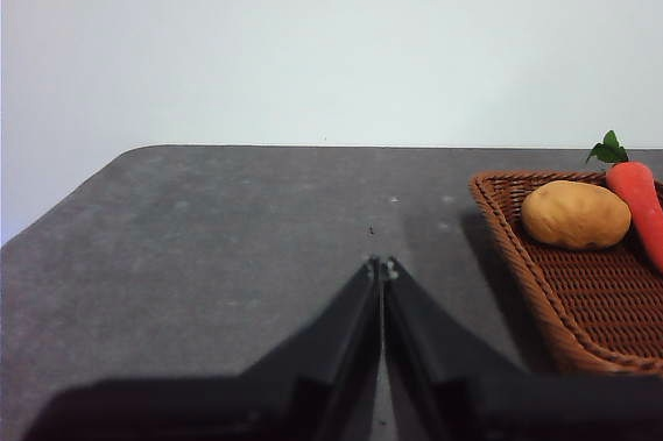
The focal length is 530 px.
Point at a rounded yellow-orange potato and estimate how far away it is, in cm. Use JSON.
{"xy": [571, 214], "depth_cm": 46.3}
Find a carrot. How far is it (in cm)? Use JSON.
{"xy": [630, 179], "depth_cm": 49.5}
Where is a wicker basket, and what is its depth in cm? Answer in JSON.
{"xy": [609, 315], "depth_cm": 39.5}
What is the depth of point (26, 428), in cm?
29.4
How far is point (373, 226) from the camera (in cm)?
54.8
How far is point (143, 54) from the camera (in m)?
0.732
